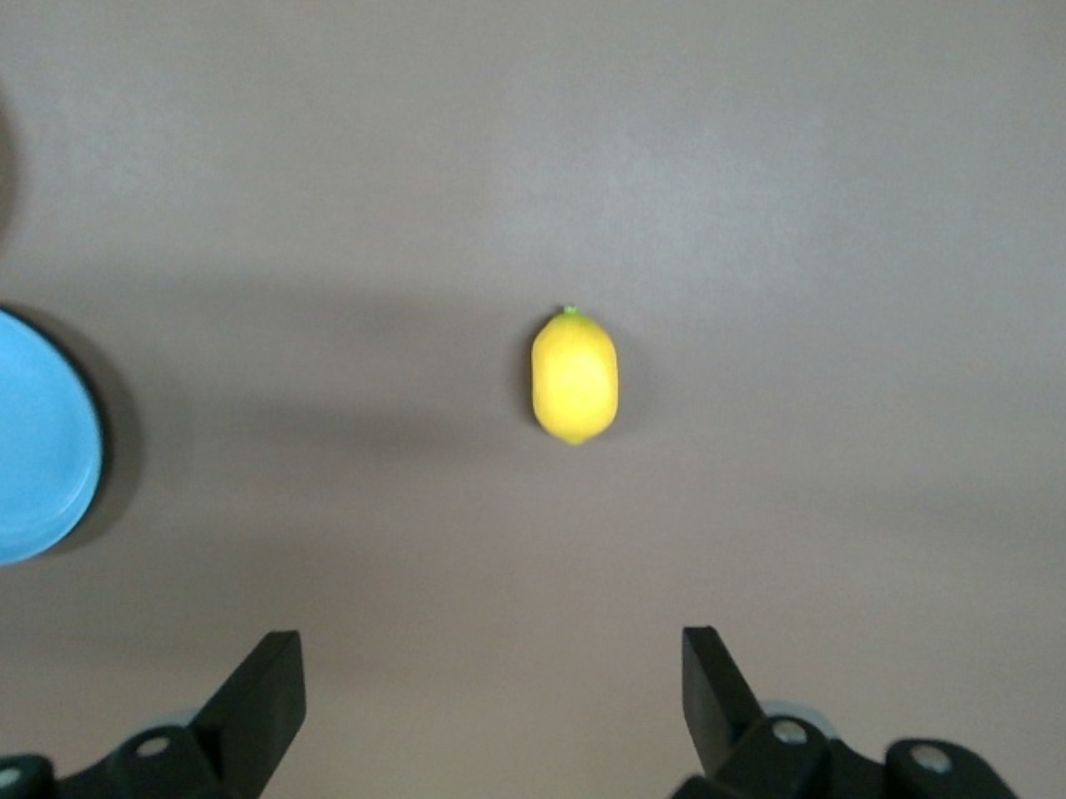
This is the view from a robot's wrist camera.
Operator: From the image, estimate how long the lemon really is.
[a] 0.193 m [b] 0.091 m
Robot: [b]
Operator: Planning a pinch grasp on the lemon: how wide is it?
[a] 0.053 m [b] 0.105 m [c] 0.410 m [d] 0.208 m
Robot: [a]
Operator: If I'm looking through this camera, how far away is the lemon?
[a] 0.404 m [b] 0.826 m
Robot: [a]
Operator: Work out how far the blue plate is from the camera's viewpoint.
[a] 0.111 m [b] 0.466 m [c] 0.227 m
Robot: [b]
